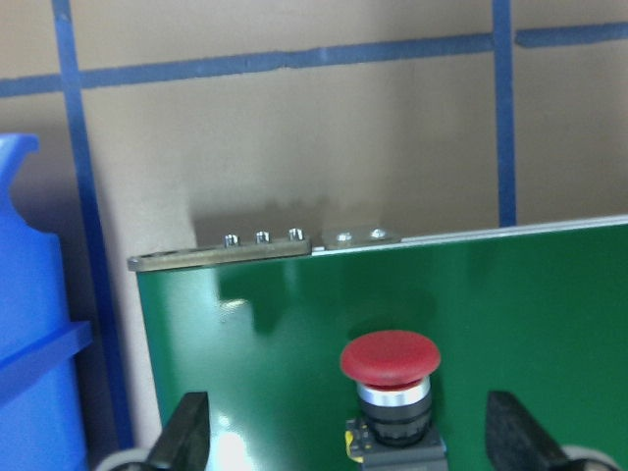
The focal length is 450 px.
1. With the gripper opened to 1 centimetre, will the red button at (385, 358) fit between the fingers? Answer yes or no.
No.
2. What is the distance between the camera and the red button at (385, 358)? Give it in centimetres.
I'd say 19.5 centimetres.
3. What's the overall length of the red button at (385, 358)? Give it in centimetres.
4.3 centimetres or so.
